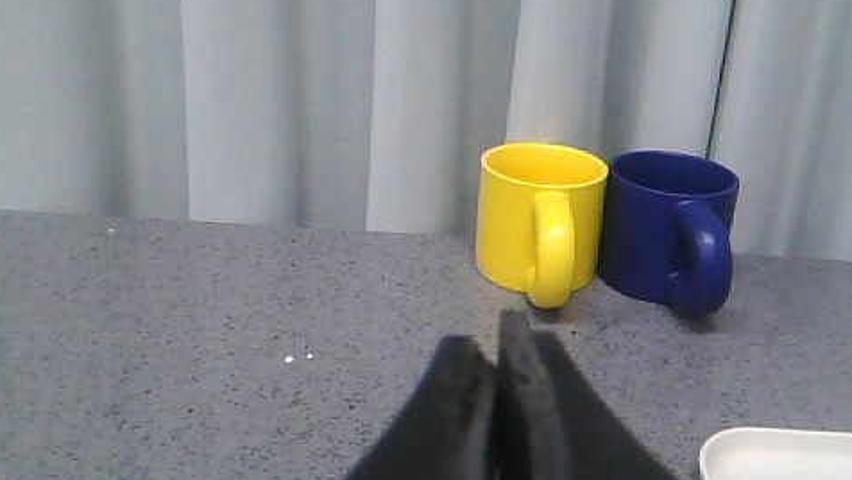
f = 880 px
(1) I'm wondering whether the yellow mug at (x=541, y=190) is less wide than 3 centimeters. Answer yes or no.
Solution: no
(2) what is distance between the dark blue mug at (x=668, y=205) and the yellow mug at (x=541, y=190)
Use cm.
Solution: roughly 8.3 centimeters
